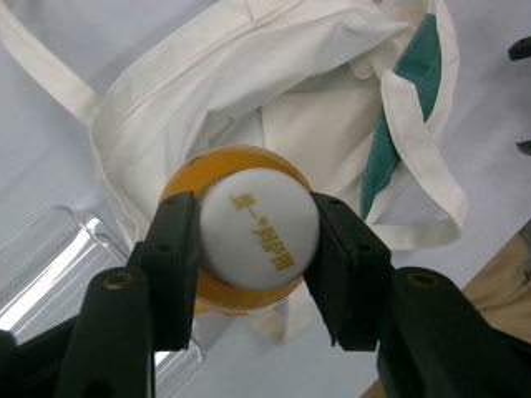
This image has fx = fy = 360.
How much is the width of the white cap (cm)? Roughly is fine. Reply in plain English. From the image, the width of the white cap is estimated at 3 centimetres.
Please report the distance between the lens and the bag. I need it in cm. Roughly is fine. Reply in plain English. The bag has a depth from the camera of 26 centimetres.
